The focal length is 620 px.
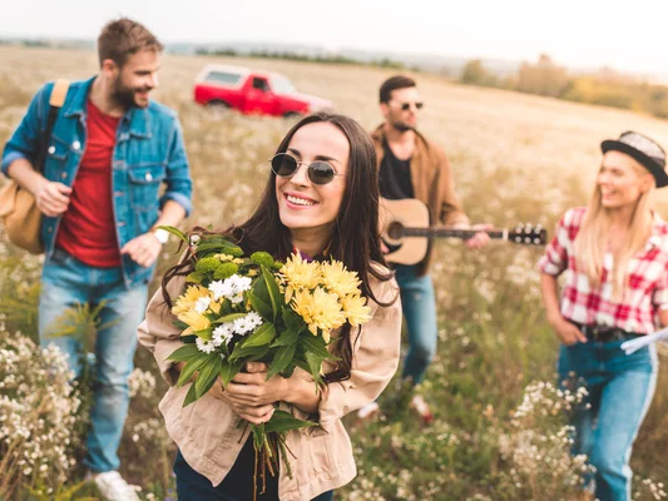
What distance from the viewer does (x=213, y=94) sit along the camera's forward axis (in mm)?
21198

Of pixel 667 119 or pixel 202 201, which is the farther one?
pixel 667 119

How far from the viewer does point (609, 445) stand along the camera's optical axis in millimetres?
3317

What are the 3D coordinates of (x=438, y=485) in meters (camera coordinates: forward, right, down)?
(4.32, 0.72, 1.63)

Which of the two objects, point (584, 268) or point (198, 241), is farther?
point (584, 268)

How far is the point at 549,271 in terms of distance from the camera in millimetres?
4015

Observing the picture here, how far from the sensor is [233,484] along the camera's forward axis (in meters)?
2.24

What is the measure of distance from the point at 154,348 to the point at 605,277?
2.62 m

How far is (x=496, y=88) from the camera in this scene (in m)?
35.2

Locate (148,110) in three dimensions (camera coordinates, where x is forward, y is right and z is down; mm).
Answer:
(3718, -1116, -841)

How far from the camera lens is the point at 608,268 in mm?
3578

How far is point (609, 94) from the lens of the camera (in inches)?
957

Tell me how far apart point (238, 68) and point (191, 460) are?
69.9ft

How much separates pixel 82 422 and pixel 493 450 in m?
2.86

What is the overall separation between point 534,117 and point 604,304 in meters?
27.4

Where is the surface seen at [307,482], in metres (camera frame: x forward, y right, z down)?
(2.20, -0.09, 0.82)

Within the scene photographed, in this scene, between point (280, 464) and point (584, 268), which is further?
point (584, 268)

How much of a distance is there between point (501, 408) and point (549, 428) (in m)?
1.20

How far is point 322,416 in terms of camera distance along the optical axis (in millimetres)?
2138

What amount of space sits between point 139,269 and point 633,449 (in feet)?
12.6

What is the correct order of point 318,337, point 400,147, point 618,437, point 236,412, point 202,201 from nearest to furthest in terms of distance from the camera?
point 318,337 < point 236,412 < point 618,437 < point 400,147 < point 202,201

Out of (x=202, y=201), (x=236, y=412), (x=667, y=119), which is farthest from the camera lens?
(x=667, y=119)

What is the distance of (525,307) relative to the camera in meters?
6.65
